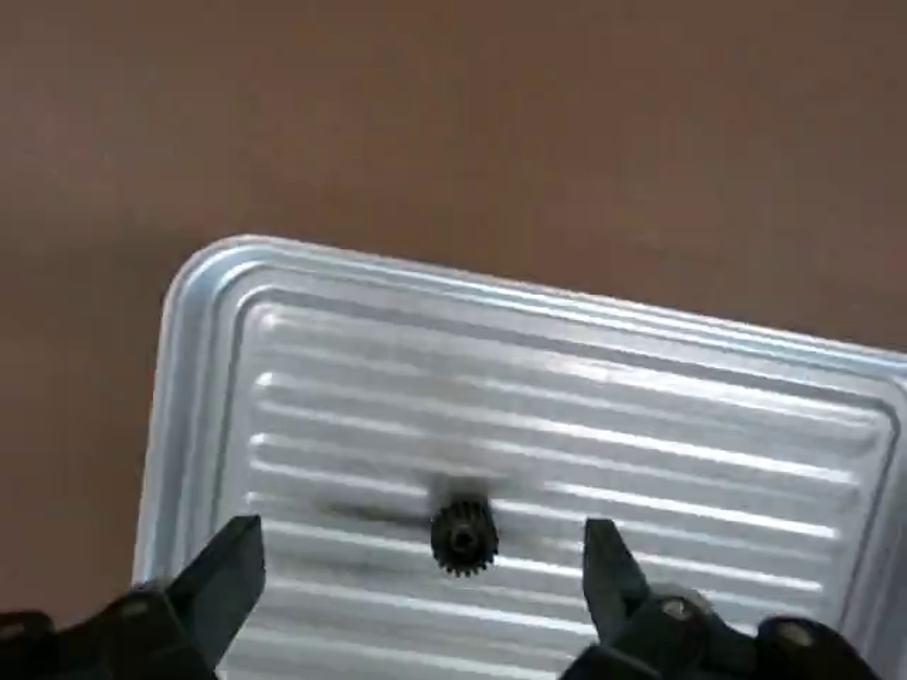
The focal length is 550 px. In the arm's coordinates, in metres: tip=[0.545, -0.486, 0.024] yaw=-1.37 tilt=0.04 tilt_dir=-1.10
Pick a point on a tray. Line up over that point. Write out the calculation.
Tray: at (335, 386)
Where the gripper would land: (429, 491)
Offset right in the picture: about -0.029 m
Offset up in the picture: about 0.036 m
Picture right, in the arm's axes = (cos(yaw), sin(yaw)) = (cos(-1.37), sin(-1.37)) = (0.199, -0.980)
Picture up, in the arm's axes = (-sin(yaw), cos(yaw)) = (0.980, 0.199)
Move = offset right * picture right + offset up * picture up = -0.029 * (0.199, -0.980) + 0.036 * (0.980, 0.199) = (0.030, 0.036) m
Target = tip + move = (0.545, -0.486) + (0.030, 0.036) = (0.575, -0.450) m
Length of the move = sqrt(0.030^2 + 0.036^2) = 0.047 m
Lined up before the move (within 0.02 m)? 0.047 >= 0.02, so no
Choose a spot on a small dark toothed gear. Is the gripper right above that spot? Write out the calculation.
Small dark toothed gear: at (464, 534)
Where the gripper would land: (429, 491)
Offset right in the picture: about 0.011 m
Offset up in the picture: about -0.011 m
Picture right, in the arm's axes = (cos(yaw), sin(yaw)) = (cos(-1.37), sin(-1.37)) = (0.199, -0.980)
Picture up, in the arm's axes = (-sin(yaw), cos(yaw)) = (0.980, 0.199)
Move = offset right * picture right + offset up * picture up = 0.011 * (0.199, -0.980) + (-0.011) * (0.980, 0.199) = (-0.009, -0.013) m
Target = tip + move = (0.545, -0.486) + (-0.009, -0.013) = (0.536, -0.499) m
Length of the move = sqrt((-0.009)^2 + (-0.013)^2) = 0.016 m
Lined up (within 0.02 m)? 0.016 < 0.02, so yes
